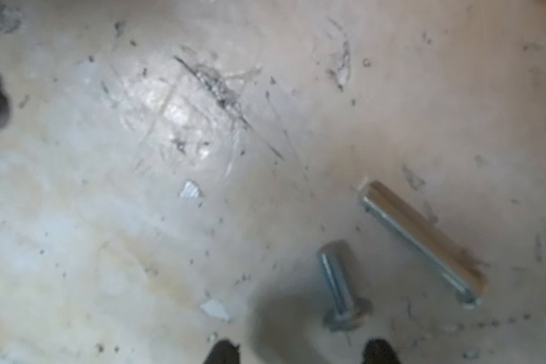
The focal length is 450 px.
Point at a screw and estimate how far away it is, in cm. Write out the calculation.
Location: (350, 312)
Opposite edges: (341, 240), (349, 330)
Size in the image = √((349 - 341)² + (330 - 240)²) = 90 px
Real size ≈ 2.1 cm
Distance from the camera = focal length × real size / size in the image = 450 × 2.1 / 90 = 10.5 cm
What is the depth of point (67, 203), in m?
0.10
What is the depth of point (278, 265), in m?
0.10
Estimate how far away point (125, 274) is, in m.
0.10
